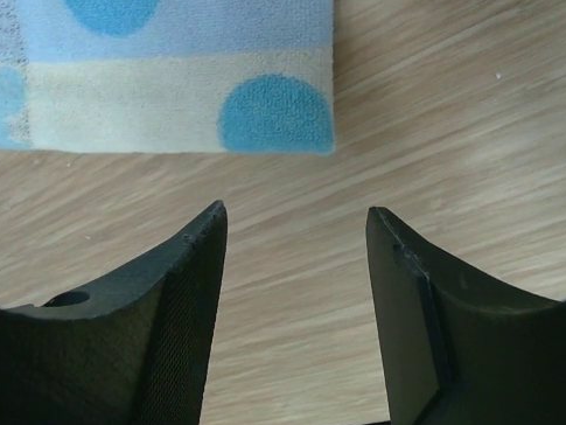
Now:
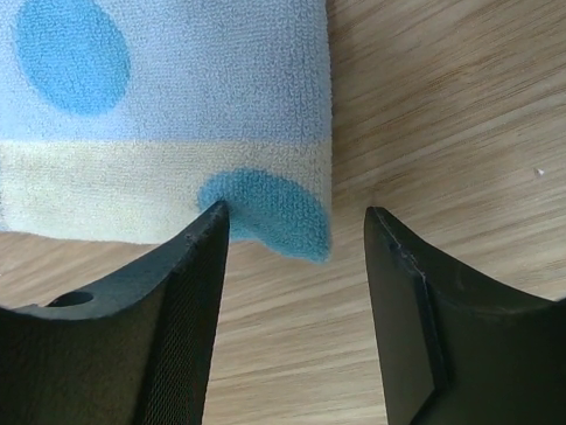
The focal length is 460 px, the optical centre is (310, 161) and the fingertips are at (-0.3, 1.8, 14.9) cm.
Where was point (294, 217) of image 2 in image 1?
[306, 112]
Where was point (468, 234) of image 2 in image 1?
[441, 133]
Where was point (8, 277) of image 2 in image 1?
[16, 210]
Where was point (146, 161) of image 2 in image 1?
[173, 75]
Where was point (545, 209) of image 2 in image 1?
[501, 108]
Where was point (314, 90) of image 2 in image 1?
[321, 3]
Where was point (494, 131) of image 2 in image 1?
[462, 42]
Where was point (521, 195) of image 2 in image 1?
[483, 96]
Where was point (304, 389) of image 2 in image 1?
[296, 295]
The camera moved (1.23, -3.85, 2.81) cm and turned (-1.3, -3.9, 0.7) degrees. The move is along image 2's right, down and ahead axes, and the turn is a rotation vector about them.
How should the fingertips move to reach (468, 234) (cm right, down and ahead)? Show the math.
Same point in image 1: (441, 133)
Lens distortion: small
Without the rotation = (441, 133) rotated by (1.3, 3.9, -0.7) degrees = (475, 120)
Shift in y = 120 − 234 = -114 px
Pixels from centre = 120 − 161 = -41 px
Depth = (focal length × move down − pixels from centre × move ahead) / shift = (460 × (-3.85) − (-41) × 2.81) / (-114) = (-1771 − (-115.21)) / (-114) = -1655.79 / (-114) = 14.5 cm
Right of the camera = (x − centre x) × depth / focal length = (468 − 310) × 14.5 / 460 = 5.0 cm
Down from the camera = (y − centre y) × depth / focal length = (234 − 161) × 14.5 / 460 = 2.3 cm
From the fingertips = (right, down, depth) − fingertips = (5.0, 2.3, 14.5) − (-0.3, 1.8, 14.9) = (5.3, 0.5, -0.4) cm
Would the fingertips close on that exact spot? no
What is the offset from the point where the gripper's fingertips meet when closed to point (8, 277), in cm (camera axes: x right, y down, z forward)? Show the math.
Same point in image 1: (16, 210)
Lens distortion: small
Without the rotation = (16, 210) rotated by (1.3, 3.9, -0.7) degrees = (59, 201)
Shift in y = 201 − 277 = -76 px
Pixels from centre = 201 − 161 = 40 px
Depth = (focal length × move down − pixels from centre × move ahead) / shift = (460 × (-3.85) − 40 × 2.81) / (-76) = (-1771 − 112.4) / (-76) = -1883.4 / (-76) = 24.8 cm
Right of the camera ≈ -16.5 cm
Down from the camera ≈ 6.3 cm
From the fingertips = (right, down, depth) − fingertips = (-16.5, 6.3, 24.8) − (-0.3, 1.8, 14.9) = (-16.2, 4.5, 9.9) cm
Would the fingertips close on that exact spot? no
